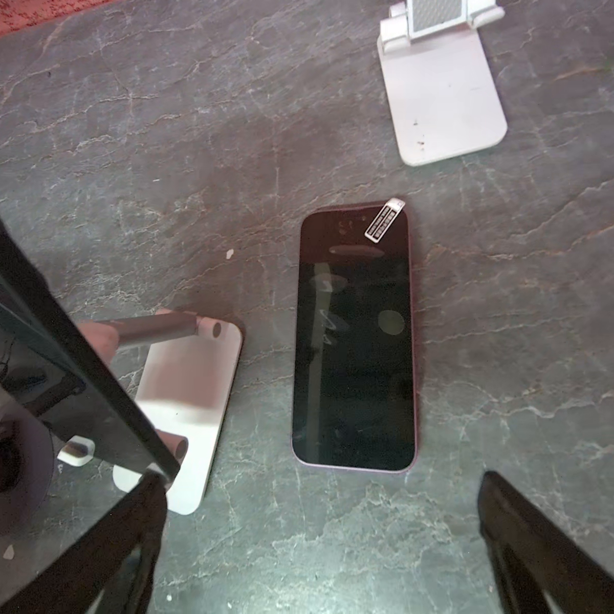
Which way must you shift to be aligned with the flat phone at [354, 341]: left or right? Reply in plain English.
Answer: To reach the flat phone at [354, 341], the hand has to go right.
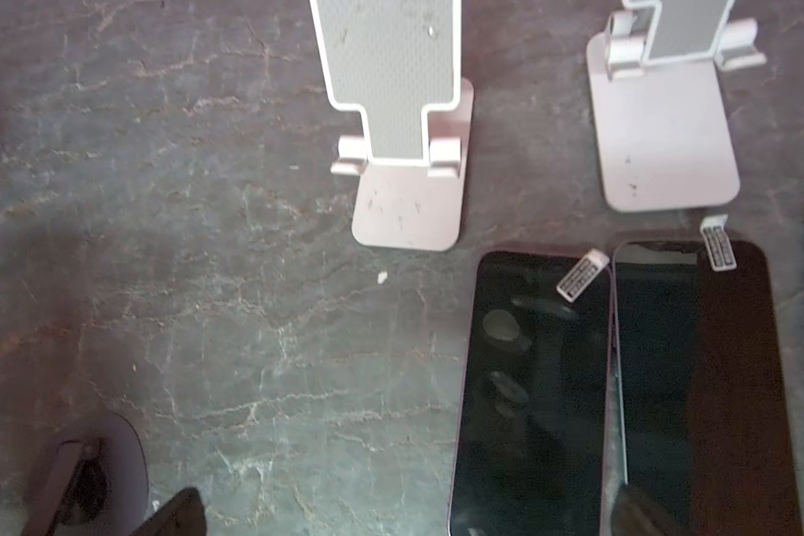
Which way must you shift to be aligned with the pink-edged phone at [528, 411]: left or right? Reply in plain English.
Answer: To reach the pink-edged phone at [528, 411], the hand has to go right.
